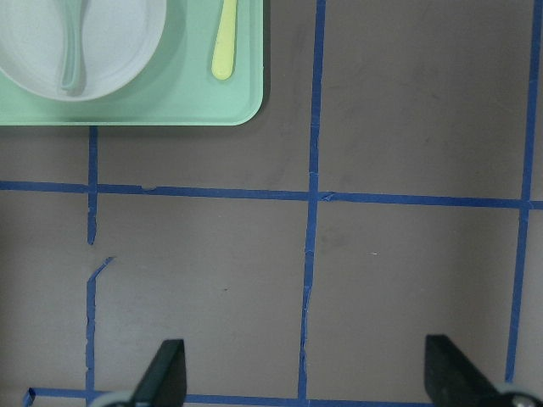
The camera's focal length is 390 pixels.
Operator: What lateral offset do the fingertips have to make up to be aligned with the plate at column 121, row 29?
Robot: left by 17.7 centimetres
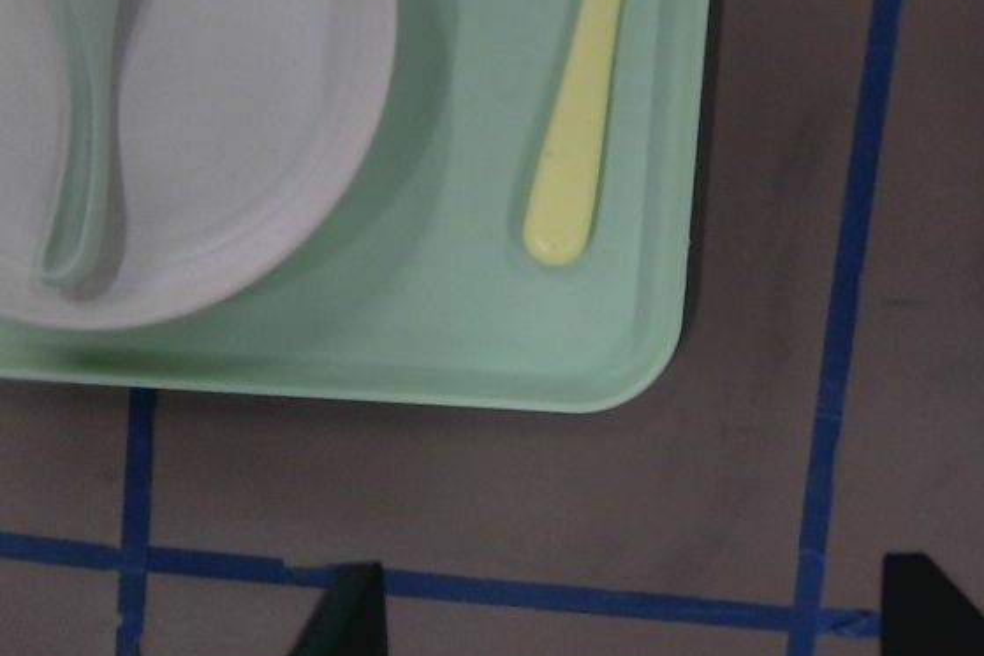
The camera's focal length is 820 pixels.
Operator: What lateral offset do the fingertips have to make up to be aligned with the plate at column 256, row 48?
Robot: left by 11.8 centimetres
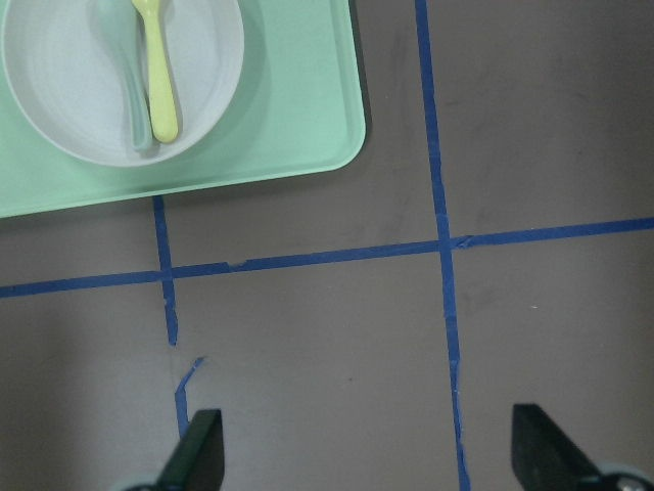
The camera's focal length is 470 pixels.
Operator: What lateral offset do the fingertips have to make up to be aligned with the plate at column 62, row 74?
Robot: left by 24.3 centimetres
